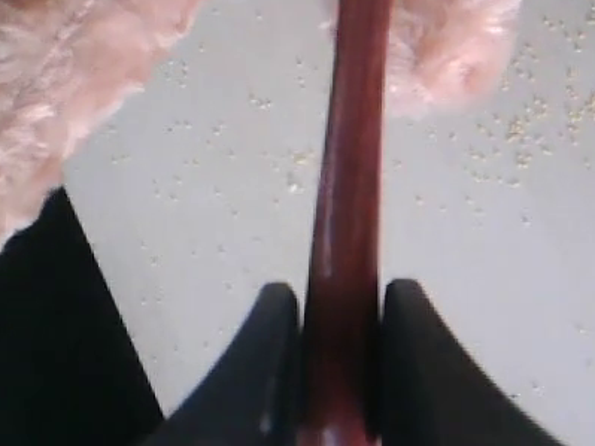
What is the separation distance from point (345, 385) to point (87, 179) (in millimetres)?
252

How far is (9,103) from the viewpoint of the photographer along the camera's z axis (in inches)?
7.34

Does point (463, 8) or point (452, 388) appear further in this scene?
point (463, 8)

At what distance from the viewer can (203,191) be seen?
318mm

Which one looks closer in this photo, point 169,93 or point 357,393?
point 357,393

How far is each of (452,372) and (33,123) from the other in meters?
0.139

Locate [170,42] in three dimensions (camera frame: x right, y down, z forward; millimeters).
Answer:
(-36, -51, 208)

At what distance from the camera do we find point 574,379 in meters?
0.289

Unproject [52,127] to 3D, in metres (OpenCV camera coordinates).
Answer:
(-0.064, -0.025, 0.195)

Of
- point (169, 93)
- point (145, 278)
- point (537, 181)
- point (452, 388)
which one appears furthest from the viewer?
point (145, 278)

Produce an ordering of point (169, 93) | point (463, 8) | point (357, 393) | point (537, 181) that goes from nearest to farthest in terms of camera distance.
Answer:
point (357, 393) → point (463, 8) → point (537, 181) → point (169, 93)

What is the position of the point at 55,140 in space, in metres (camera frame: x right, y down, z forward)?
(-0.064, -0.022, 0.198)

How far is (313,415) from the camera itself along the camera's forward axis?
0.349 ft

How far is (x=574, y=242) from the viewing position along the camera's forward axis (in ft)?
0.911

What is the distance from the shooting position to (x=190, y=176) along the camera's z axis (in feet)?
1.046

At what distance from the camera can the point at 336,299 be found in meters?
0.106

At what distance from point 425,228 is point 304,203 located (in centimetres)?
5.1

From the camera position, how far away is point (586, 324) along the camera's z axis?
0.283m

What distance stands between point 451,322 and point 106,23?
18.0cm

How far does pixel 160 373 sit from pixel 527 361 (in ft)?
0.522

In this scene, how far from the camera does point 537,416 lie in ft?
0.972

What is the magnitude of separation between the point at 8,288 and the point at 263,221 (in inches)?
5.16

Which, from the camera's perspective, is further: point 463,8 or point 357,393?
point 463,8
